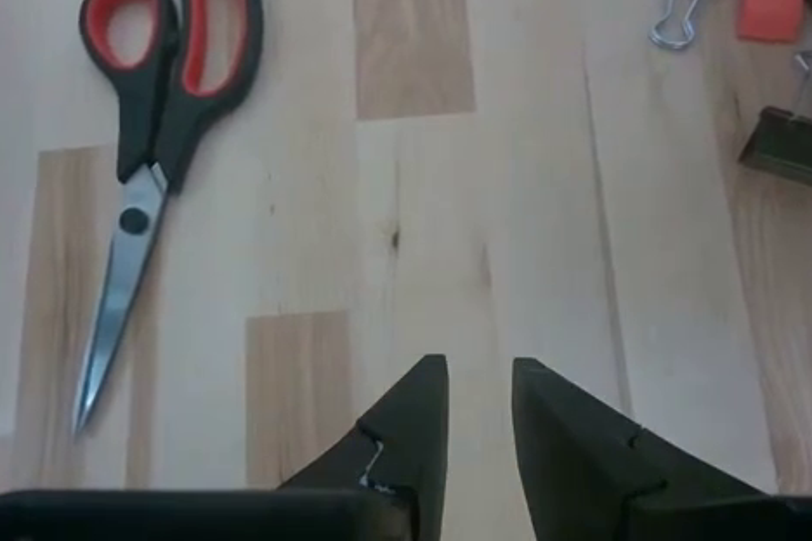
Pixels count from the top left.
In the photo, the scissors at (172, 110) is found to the left of the gripper.
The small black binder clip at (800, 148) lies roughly 157 millimeters from the fingertips.
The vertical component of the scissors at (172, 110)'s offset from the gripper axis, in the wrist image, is 41 millimeters up.
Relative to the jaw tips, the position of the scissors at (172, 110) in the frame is higher.
